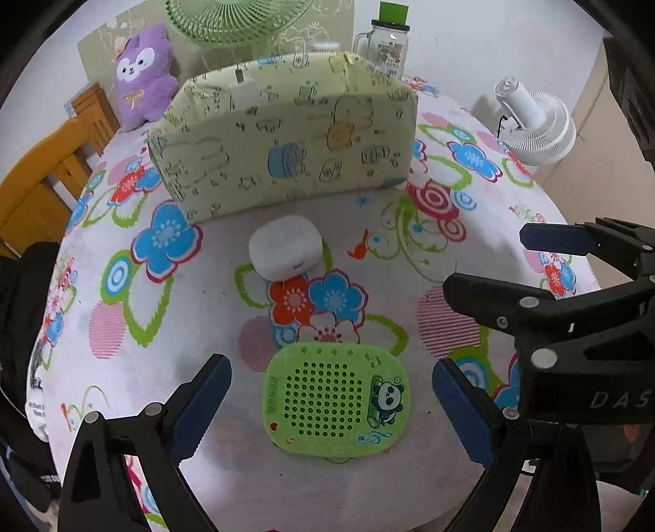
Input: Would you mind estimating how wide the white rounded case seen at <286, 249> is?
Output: 5.2 cm
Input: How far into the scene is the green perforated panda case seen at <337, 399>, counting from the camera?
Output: 13.9 cm
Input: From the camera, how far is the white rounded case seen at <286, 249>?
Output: 16.9 cm
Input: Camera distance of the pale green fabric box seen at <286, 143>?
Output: 15.1 cm
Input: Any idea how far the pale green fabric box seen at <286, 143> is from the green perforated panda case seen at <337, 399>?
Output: 17.0 cm
